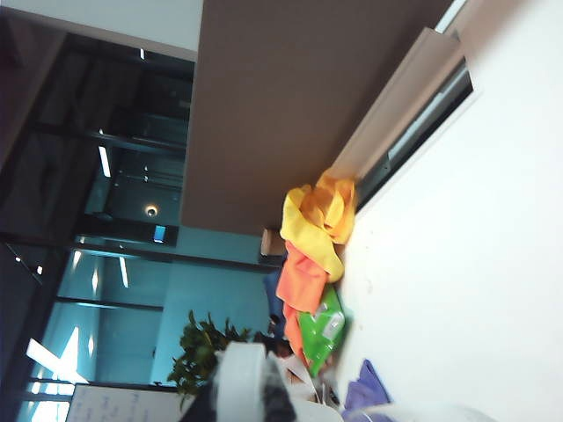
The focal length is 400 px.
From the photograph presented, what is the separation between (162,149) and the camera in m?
3.440

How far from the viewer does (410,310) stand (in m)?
0.548

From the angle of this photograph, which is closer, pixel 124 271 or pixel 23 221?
pixel 23 221

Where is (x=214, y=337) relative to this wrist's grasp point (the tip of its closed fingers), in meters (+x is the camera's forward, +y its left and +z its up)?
(0.807, 0.154, -0.250)

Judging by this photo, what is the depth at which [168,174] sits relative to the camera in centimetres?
487.7

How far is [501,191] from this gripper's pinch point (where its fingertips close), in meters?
0.404

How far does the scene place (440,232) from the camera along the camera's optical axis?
51.1cm

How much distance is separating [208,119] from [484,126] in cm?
46.4

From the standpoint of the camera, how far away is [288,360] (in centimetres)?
76.8

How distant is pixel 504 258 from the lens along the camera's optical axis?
0.403m

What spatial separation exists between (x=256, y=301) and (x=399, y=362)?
2.617m

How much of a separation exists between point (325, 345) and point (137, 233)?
168.71 inches

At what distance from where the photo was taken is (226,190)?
93.4 cm

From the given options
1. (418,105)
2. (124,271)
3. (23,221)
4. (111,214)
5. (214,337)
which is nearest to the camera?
(418,105)

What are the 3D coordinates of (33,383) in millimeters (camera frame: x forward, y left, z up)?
(3252, 2054, -1416)

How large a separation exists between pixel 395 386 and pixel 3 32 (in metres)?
3.886

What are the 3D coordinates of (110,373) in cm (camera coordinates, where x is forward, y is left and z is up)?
(384.8, 168.5, -156.5)

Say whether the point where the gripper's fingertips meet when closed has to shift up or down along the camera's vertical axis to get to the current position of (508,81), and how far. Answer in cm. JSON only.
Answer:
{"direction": "up", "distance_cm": 17.7}

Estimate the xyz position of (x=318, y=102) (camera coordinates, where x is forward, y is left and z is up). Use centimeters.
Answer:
(69.2, -5.4, 18.6)

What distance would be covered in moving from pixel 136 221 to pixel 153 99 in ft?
4.742

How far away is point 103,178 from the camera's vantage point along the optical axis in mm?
4740

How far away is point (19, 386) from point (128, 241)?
1.777 meters

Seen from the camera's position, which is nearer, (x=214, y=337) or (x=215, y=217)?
(x=214, y=337)

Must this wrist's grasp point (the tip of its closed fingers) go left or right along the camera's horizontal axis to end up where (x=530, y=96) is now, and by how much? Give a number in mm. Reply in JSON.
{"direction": "right", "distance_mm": 254}

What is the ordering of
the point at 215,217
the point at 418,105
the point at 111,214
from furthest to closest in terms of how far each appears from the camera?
the point at 111,214 > the point at 215,217 > the point at 418,105

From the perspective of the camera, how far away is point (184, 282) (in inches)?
121.88

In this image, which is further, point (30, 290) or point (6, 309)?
point (30, 290)
